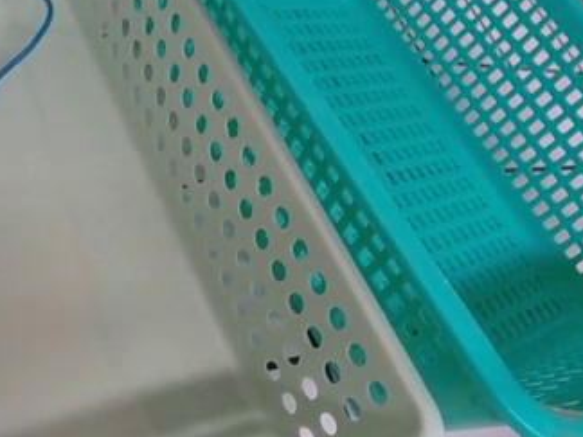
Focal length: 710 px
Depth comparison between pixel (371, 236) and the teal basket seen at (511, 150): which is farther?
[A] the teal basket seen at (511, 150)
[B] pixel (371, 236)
A
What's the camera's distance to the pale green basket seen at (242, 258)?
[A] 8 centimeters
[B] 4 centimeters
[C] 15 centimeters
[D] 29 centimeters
D
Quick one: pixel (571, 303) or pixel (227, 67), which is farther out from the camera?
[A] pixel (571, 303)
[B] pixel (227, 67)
A
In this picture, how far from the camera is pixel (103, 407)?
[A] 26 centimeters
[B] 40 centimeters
A
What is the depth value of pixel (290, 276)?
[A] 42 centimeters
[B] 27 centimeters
B
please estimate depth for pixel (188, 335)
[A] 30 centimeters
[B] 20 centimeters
A
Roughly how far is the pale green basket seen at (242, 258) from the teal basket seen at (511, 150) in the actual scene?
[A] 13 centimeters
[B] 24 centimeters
B
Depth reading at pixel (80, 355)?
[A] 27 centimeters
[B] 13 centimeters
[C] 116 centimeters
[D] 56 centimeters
A
